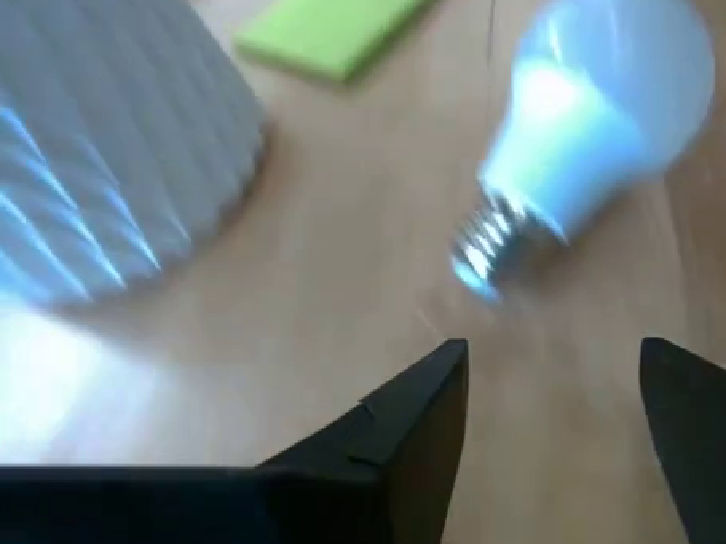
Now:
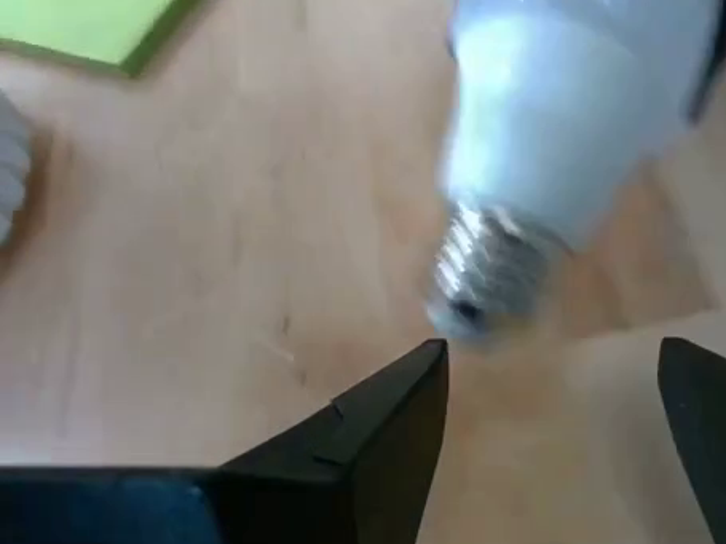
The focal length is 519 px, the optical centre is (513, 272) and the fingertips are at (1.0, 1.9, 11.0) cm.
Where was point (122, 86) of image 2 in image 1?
[338, 92]
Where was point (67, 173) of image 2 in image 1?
[288, 158]
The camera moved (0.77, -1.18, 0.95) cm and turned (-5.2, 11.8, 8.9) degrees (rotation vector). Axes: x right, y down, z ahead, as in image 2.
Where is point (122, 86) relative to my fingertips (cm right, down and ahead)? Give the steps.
In image 1: (338, 92)
Lens distortion: too large to triangulate
Estimated depth: about 16.5 cm
Right of the camera: about -12.7 cm
Down from the camera: about -6.0 cm
Offset = (right, down, depth) - fingertips = (-12.7, -6.0, 16.5) - (1.0, 1.9, 11.0) = (-13.7, -7.9, 5.5) cm
If I closed now, would that point be between the fingertips? no
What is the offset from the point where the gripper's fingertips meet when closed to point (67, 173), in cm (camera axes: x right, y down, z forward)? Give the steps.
In image 1: (288, 158)
Lens distortion: small
With the camera's turn undone = (288, 158) rotated by (5.2, -11.8, -8.9) degrees = (117, 141)
Parallax in x = 117 - 67 = 50 px
Pixels from centre = 117 - 513 = -396 px
Depth = (focal length * move right - pixels from centre * move ahead) / parallax = (519 * 0.77 - (-396) * 0.95) / 50 = (399.63 - (-376.2)) / 50 = 775.83 / 50 = 15.5 cm
Right of the camera: about -13.5 cm
Down from the camera: about -3.0 cm
Offset = (right, down, depth) - fingertips = (-13.5, -3.0, 15.5) - (1.0, 1.9, 11.0) = (-14.5, -4.9, 4.5) cm
If I closed now, would that point be between the fingertips? no
